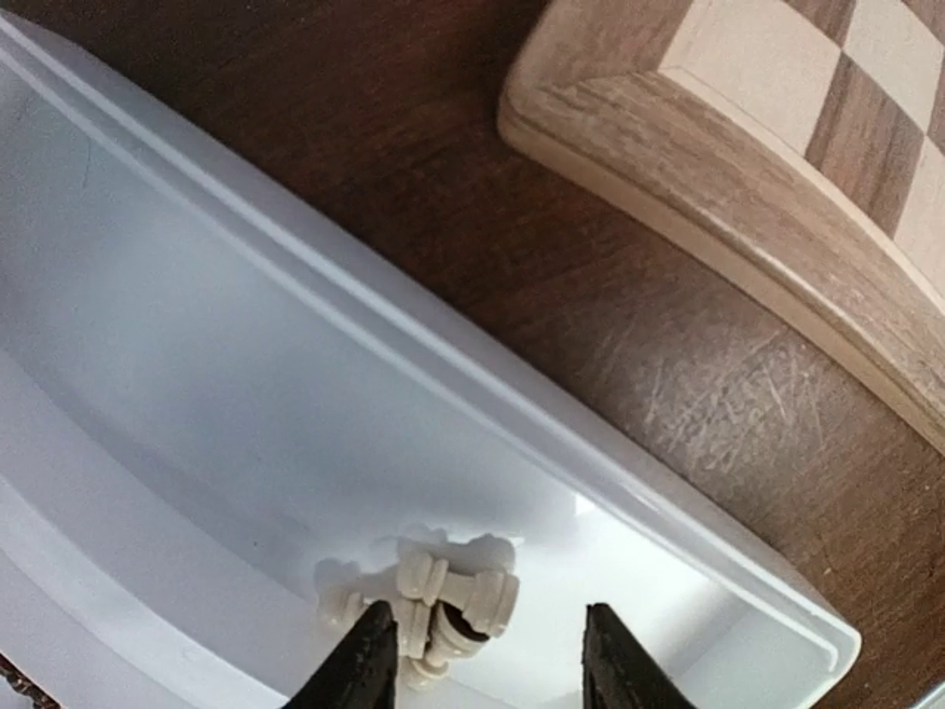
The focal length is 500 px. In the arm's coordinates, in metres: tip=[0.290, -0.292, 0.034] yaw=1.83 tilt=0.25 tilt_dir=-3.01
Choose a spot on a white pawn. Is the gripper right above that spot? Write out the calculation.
White pawn: pixel (488, 597)
Spot straight below the gripper: (489, 591)
Offset right in the image ≈ 0.000 m
Offset up in the image ≈ -0.001 m
Image right, in the arm's axes = (cos(yaw), sin(yaw)) = (cos(1.83), sin(1.83)) = (-0.256, 0.967)
Image up, in the arm's axes = (-sin(yaw), cos(yaw)) = (-0.967, -0.256)
Move = offset right × image right + offset up × image up = 0.000 × (-0.256, 0.967) + (-0.001) × (-0.967, -0.256) = (0.001, 0.000) m
Goal = tip + move = (0.290, -0.292) + (0.001, 0.000) = (0.291, -0.292) m
Length of the move = √(0.001² + 0.000²) = 0.001 m
Lined up (within 0.02 m)? 0.001 < 0.02, so yes
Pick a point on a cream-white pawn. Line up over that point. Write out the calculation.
Cream-white pawn: pixel (343, 606)
Spot straight below the gripper: (489, 591)
Offset right in the image ≈ -0.037 m
Offset up in the image ≈ -0.012 m
Image right, in the arm's axes = (cos(yaw), sin(yaw)) = (cos(1.83), sin(1.83)) = (-0.256, 0.967)
Image up, in the arm's axes = (-sin(yaw), cos(yaw)) = (-0.967, -0.256)
Move = offset right × image right + offset up × image up = -0.037 × (-0.256, 0.967) + (-0.012) × (-0.967, -0.256) = (0.021, -0.033) m
Goal = tip + move = (0.290, -0.292) + (0.021, -0.033) = (0.311, -0.325) m
Length of the move = √(0.021² + (-0.033)²) = 0.039 m
Lined up before the move (within 0.02 m)? 0.039 ≥ 0.02, so no
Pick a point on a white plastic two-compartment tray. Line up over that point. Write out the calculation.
White plastic two-compartment tray: pixel (244, 409)
Spot straight below the gripper: (489, 591)
Offset right in the image ≈ -0.057 m
Offset up in the image ≈ 0.041 m
Image right, in the arm's axes = (cos(yaw), sin(yaw)) = (cos(1.83), sin(1.83)) = (-0.256, 0.967)
Image up, in the arm's axes = (-sin(yaw), cos(yaw)) = (-0.967, -0.256)
Move = offset right × image right + offset up × image up = -0.057 × (-0.256, 0.967) + 0.041 × (-0.967, -0.256) = (-0.025, -0.066) m
Goal = tip + move = (0.290, -0.292) + (-0.025, -0.066) = (0.265, -0.358) m
Length of the move = √((-0.025)² + (-0.066)²) = 0.071 m
Lined up before the move (within 0.02 m)? 0.071 ≥ 0.02, so no
